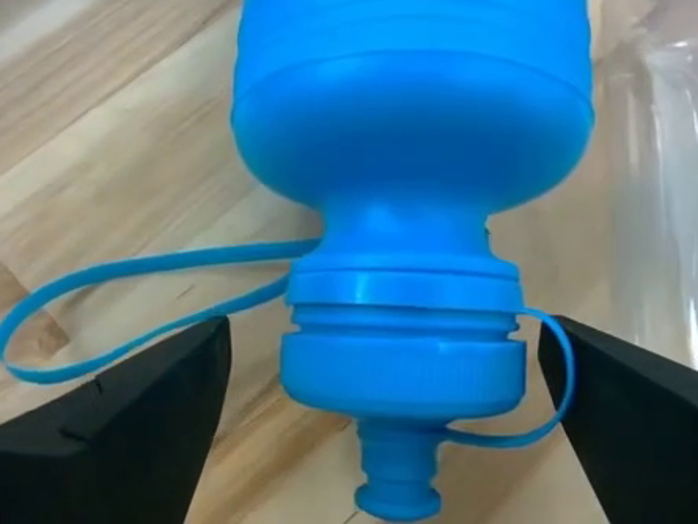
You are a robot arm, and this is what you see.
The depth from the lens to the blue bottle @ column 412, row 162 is 3.1 inches.
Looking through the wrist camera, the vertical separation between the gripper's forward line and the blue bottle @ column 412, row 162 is 1.6 inches up.
